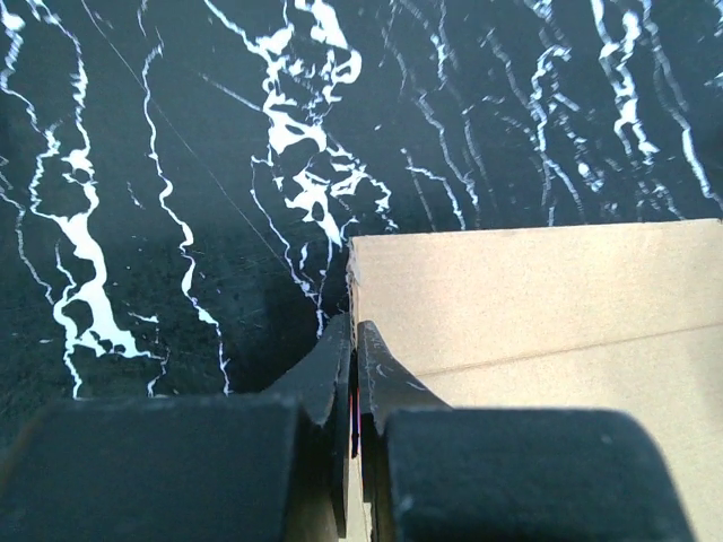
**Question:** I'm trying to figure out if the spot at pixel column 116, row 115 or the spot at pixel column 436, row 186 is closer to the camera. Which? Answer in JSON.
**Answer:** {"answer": "spot at pixel column 116, row 115"}

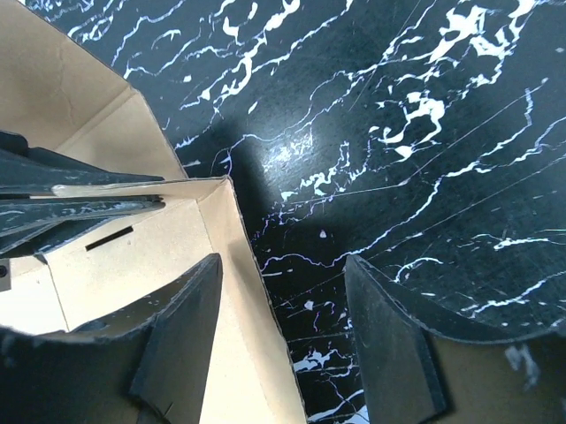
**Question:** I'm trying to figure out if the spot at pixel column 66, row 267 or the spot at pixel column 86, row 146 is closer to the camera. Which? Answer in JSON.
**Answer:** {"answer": "spot at pixel column 86, row 146"}

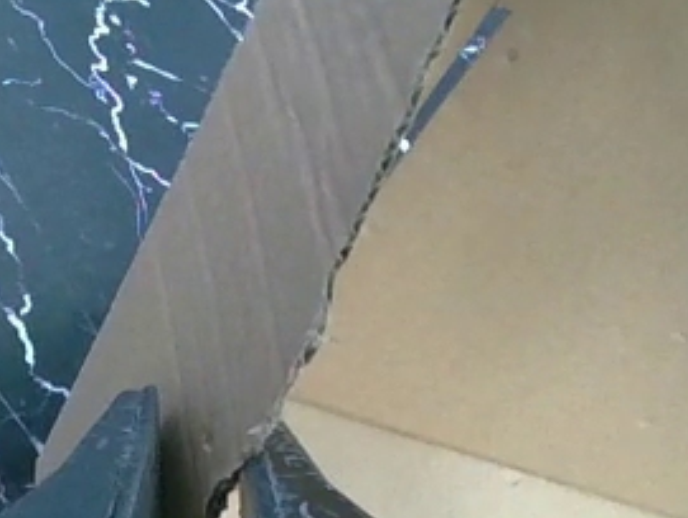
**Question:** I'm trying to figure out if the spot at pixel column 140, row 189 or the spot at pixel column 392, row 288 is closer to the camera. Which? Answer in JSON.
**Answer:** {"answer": "spot at pixel column 392, row 288"}

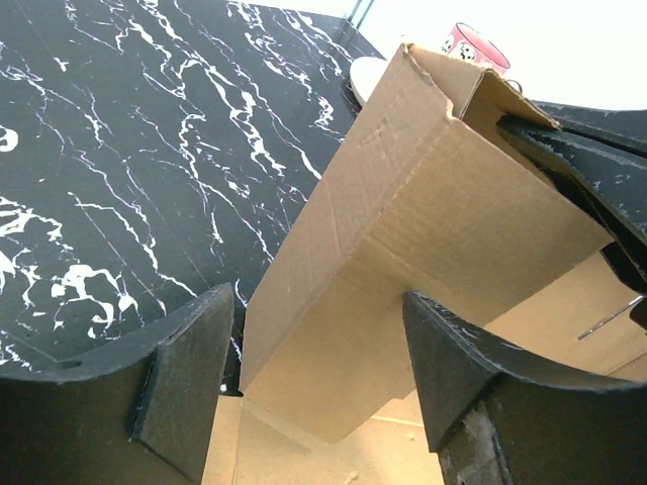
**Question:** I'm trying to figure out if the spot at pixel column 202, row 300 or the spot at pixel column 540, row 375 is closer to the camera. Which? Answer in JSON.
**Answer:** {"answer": "spot at pixel column 540, row 375"}

